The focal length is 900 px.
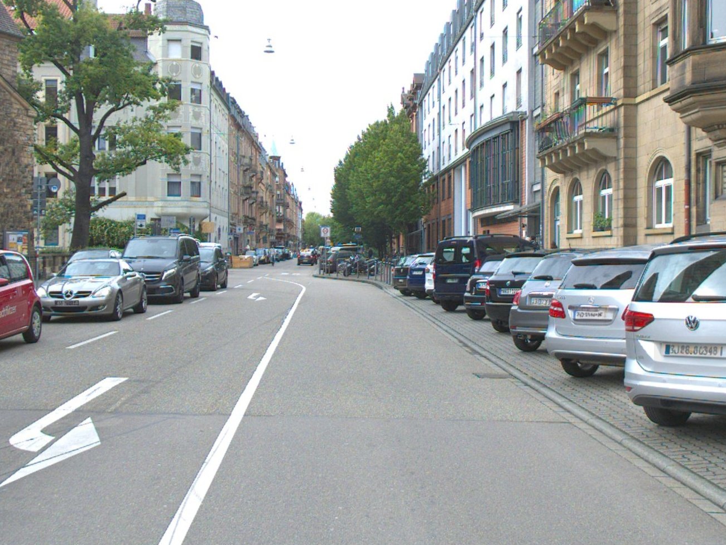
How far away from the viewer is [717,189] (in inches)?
841

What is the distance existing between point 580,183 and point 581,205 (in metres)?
1.68

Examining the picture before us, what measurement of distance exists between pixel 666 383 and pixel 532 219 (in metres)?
35.0

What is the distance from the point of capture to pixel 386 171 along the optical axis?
218 feet

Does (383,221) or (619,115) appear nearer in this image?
(619,115)

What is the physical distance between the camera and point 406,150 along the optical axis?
67965 mm

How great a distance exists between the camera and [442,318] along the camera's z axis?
2092 cm

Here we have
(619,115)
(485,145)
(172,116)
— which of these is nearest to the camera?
(619,115)

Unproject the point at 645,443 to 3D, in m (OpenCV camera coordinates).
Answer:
(2.35, 1.35, 7.52)

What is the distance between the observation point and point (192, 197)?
72854mm

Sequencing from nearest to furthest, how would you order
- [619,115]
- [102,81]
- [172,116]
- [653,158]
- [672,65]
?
[672,65] → [653,158] → [619,115] → [102,81] → [172,116]

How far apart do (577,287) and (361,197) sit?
2574 inches

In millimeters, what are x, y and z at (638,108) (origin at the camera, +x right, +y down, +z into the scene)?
(8153, -4640, 26597)

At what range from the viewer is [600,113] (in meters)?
28.7

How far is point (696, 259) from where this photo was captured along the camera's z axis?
8.07m

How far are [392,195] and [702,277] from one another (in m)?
60.2

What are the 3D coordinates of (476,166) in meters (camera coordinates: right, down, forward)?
(6.29, -5.60, 49.99)

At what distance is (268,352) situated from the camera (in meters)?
13.9

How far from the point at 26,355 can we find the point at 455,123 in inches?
2169

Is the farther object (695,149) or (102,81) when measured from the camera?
(102,81)

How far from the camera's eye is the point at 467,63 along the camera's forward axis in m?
59.6

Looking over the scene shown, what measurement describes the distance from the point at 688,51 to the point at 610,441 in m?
14.8

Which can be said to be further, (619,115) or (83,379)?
(619,115)
